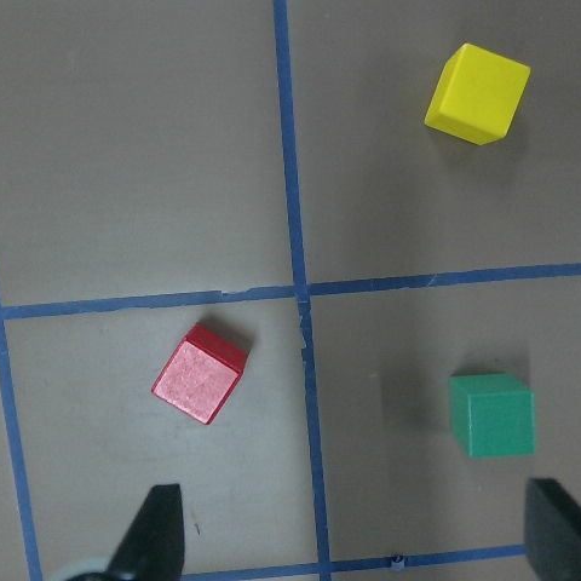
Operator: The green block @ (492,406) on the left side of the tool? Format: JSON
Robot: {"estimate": false}
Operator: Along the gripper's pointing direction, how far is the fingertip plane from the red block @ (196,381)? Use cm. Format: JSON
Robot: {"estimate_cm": 23.2}
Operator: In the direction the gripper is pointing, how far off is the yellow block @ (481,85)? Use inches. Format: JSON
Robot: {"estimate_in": 9.4}
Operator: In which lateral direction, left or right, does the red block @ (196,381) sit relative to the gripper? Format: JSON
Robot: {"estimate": "left"}
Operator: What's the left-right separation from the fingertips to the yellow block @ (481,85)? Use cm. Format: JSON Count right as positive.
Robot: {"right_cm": 10.3}
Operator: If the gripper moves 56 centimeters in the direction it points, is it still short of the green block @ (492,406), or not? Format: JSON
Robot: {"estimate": false}
